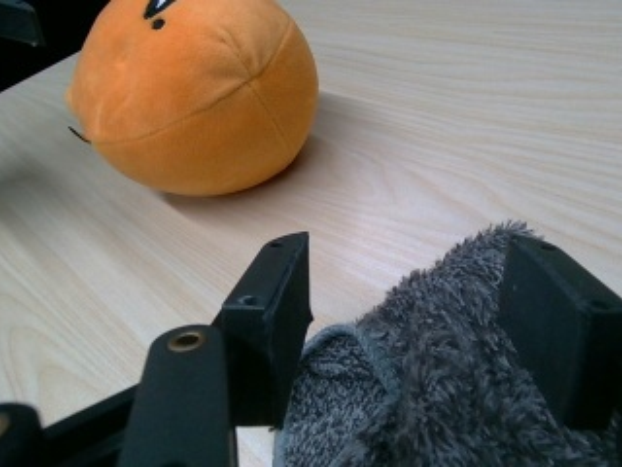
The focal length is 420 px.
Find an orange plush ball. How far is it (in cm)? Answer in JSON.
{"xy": [191, 92], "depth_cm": 18.7}
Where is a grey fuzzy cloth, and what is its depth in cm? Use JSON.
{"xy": [414, 394], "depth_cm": 10.9}
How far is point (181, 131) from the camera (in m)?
0.193
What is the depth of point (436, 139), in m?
0.247
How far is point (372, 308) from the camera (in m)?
0.178
